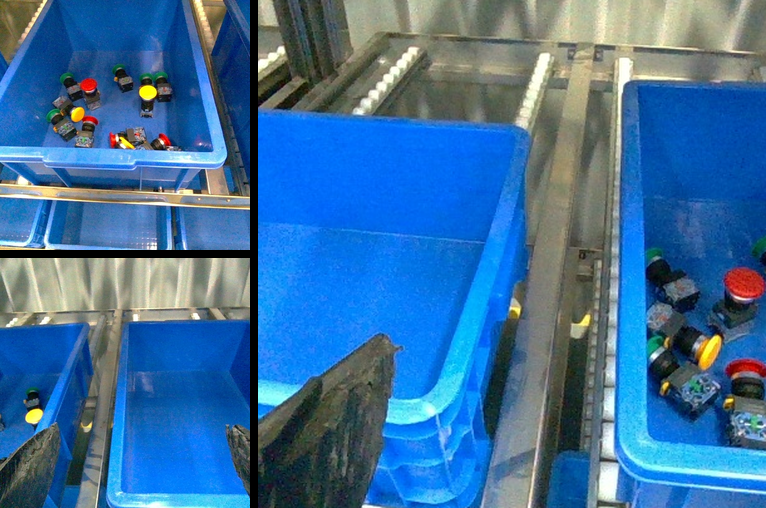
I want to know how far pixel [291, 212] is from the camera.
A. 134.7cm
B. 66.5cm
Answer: B.
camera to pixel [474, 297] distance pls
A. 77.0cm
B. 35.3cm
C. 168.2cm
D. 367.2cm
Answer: B.
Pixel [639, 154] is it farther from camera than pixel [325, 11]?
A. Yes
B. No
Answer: B.
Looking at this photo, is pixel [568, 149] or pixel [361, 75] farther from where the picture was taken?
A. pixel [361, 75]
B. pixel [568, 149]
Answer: A.
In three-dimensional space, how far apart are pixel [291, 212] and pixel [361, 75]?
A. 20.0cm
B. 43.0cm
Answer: B.
